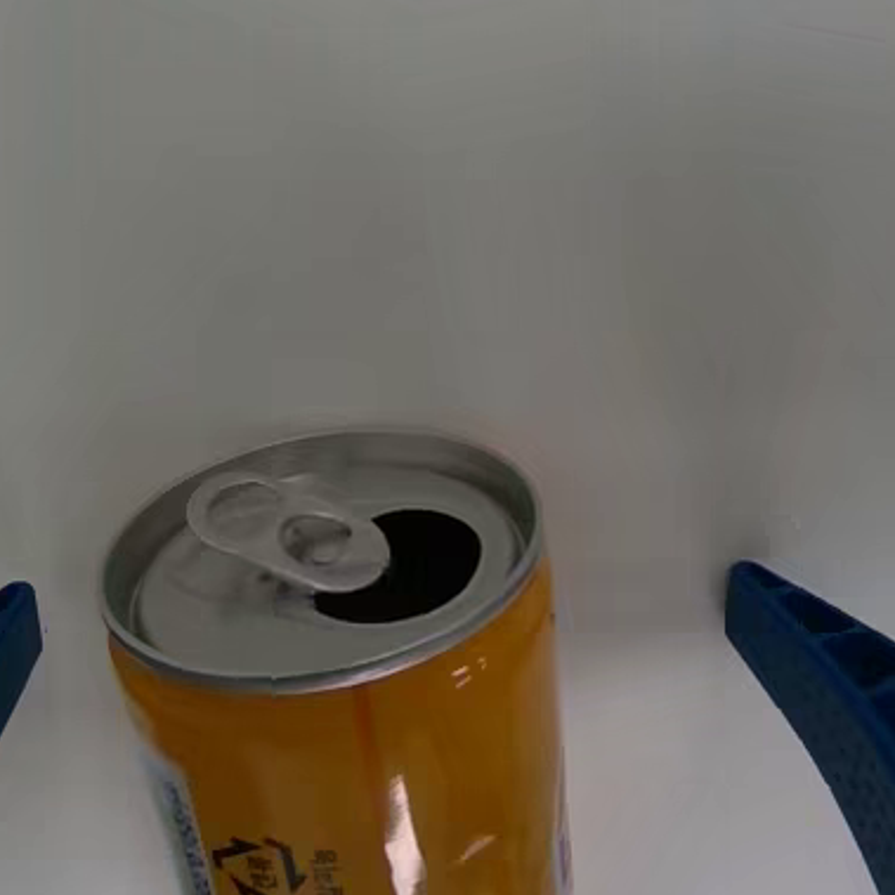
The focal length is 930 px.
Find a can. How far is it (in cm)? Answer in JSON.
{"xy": [348, 711], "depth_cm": 8.8}
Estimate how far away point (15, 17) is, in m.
0.117
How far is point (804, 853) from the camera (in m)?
0.154
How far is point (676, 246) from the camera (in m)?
0.121
